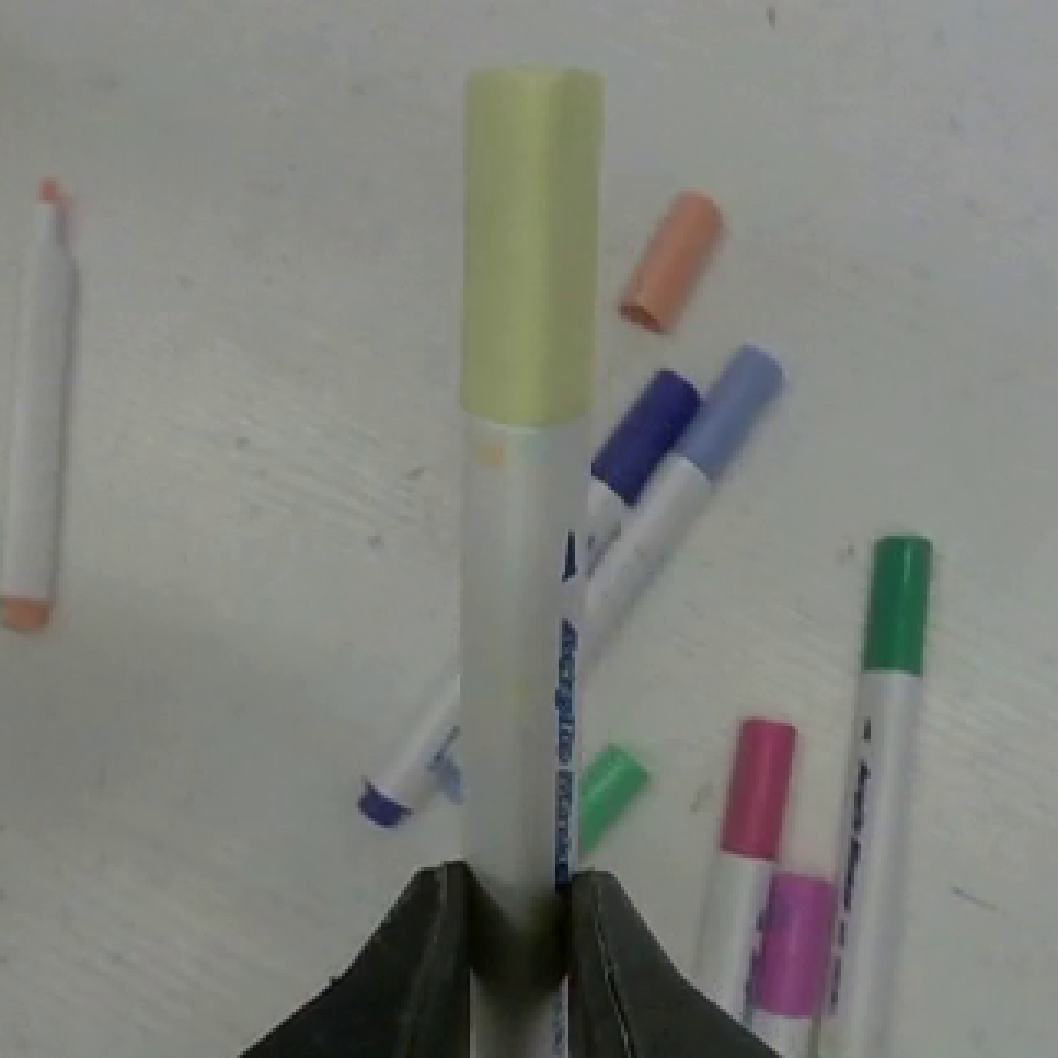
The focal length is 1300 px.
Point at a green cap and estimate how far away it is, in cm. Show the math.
Location: (901, 576)
Edges: (891, 667), (904, 537)
Apparent span = sqrt((904 - 891)^2 + (667 - 537)^2) = 131 px
Actual span ≈ 2.9 cm
Depth = focal length * actual span / apparent span = 1300 * 2.9 / 131 = 28.8 cm
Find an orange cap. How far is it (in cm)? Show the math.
Location: (688, 231)
Edges: (642, 323), (707, 198)
Apparent span = sqrt((707 - 642)^2 + (323 - 198)^2) = 141 px
Actual span ≈ 3.3 cm
Depth = focal length * actual span / apparent span = 1300 * 3.3 / 141 = 30.4 cm
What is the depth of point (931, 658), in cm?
29.0
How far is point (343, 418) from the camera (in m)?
0.311
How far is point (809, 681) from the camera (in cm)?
29.3
